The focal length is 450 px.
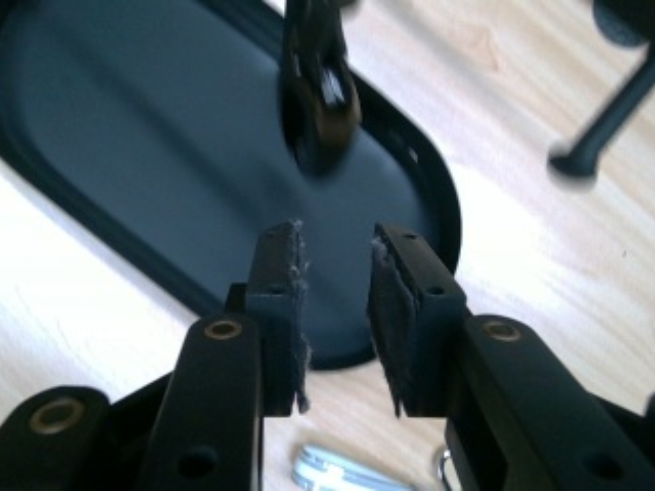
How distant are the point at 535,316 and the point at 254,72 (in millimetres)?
227

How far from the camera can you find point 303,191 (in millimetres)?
264

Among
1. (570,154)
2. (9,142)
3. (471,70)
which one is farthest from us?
(471,70)

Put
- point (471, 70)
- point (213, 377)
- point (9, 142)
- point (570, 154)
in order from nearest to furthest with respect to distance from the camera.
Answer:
point (213, 377), point (570, 154), point (9, 142), point (471, 70)

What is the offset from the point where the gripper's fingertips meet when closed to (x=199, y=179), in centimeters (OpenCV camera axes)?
(-7.7, -4.5, 14.4)

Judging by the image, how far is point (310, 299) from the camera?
263 millimetres

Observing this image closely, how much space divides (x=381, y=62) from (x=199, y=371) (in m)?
0.258

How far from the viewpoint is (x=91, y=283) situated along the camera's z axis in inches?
9.76

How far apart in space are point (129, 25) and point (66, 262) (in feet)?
0.471

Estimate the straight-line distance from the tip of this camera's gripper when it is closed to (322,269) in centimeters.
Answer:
15.3

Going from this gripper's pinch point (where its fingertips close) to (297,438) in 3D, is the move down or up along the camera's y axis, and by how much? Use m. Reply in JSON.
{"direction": "down", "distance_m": 0.107}

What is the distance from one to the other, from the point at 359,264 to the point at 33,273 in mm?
188

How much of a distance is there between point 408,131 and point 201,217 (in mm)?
129

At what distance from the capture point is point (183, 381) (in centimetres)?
6.0

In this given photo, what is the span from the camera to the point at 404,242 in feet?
0.313

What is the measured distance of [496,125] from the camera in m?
0.285

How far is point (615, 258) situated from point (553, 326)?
0.196ft

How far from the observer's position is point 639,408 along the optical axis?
0.291 metres

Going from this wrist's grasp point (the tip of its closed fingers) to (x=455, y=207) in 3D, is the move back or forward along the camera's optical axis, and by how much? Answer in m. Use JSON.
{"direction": "forward", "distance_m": 0.136}

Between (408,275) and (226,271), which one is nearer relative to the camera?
(408,275)

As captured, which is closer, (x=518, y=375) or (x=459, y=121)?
(x=518, y=375)

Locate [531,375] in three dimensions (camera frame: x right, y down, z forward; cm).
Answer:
(2.8, 1.8, 6.3)

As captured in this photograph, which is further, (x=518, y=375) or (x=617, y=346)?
(x=617, y=346)

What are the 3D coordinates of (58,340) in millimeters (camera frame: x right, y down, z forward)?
(-154, 55, 244)

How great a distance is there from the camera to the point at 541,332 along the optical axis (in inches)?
11.19

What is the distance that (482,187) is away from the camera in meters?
0.282

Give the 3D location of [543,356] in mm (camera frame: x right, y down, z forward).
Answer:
(31, 16, 66)
